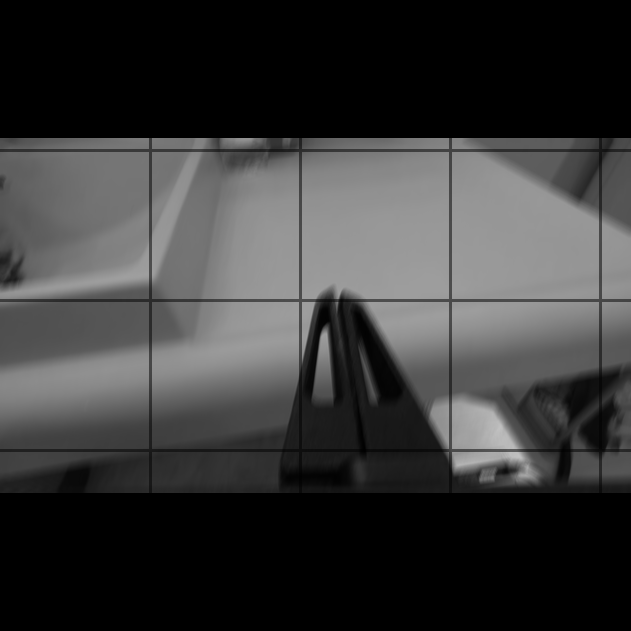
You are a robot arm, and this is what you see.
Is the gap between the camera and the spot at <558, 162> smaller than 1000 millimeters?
Yep.

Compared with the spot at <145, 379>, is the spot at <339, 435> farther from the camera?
Nope.

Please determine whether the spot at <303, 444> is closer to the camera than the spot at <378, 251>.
Yep.

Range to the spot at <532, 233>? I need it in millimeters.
~282 millimeters.

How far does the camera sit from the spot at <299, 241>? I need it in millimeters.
~303 millimeters.

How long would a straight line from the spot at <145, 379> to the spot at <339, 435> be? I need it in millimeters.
~168 millimeters.

